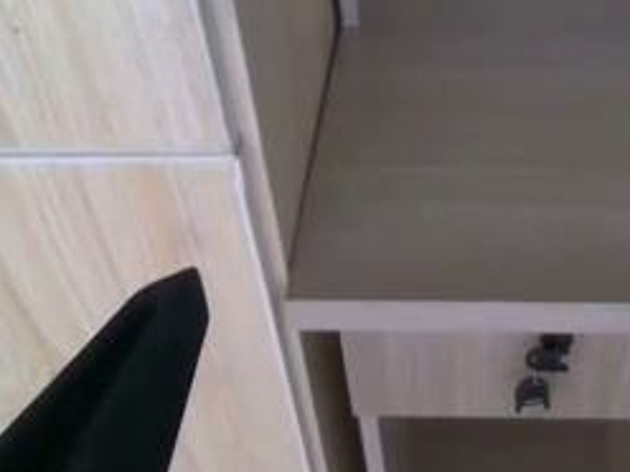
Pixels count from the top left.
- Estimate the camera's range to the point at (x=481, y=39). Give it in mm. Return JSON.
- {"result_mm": 735}
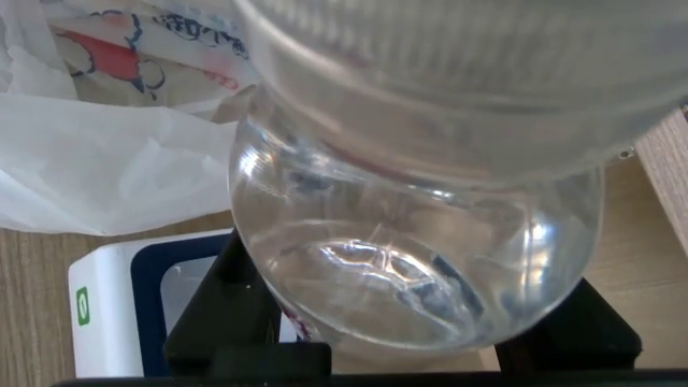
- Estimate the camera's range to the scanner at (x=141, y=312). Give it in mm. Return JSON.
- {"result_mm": 165}
